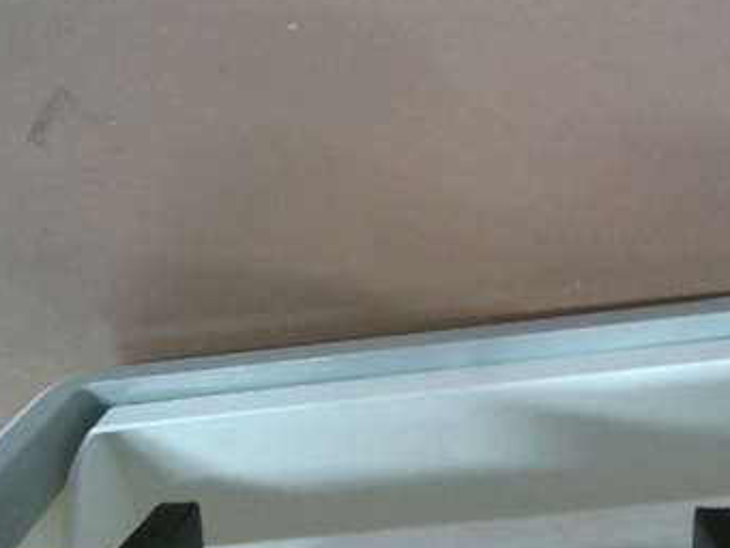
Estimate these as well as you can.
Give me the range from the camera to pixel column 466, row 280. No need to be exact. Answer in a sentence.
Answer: I'd estimate 24 centimetres.
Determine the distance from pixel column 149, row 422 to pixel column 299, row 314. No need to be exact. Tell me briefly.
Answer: Close to 5 centimetres.
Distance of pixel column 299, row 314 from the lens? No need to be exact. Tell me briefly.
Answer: 26 centimetres, roughly.
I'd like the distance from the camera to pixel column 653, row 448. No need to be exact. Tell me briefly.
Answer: Around 23 centimetres.
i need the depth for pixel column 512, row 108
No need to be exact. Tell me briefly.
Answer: 22 centimetres, roughly.
